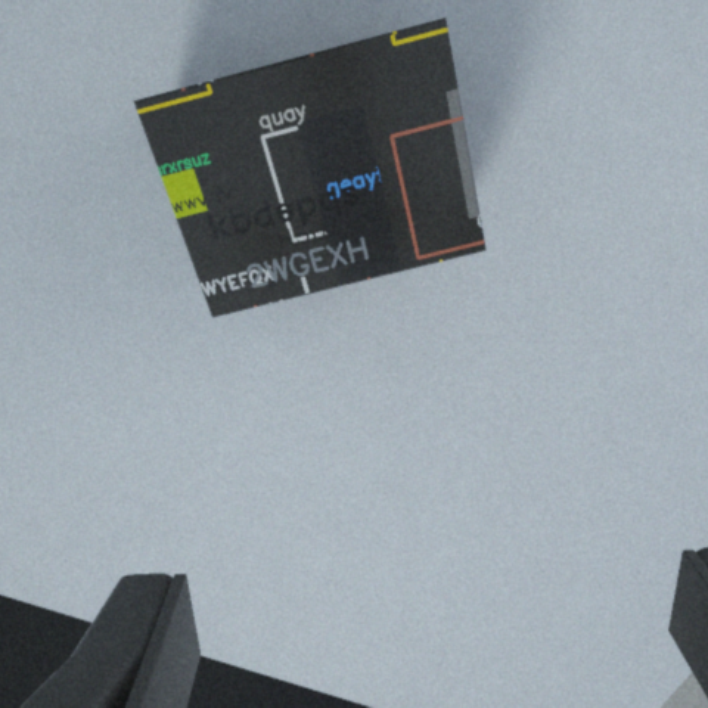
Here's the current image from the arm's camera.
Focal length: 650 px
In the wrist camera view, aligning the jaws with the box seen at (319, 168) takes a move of 2.3cm to the left and 5.9cm up.
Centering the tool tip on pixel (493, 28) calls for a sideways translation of 3.4cm to the right.
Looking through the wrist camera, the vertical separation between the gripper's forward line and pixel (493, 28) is 9.9cm up.
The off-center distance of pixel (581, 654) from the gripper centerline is 10.0cm to the right.
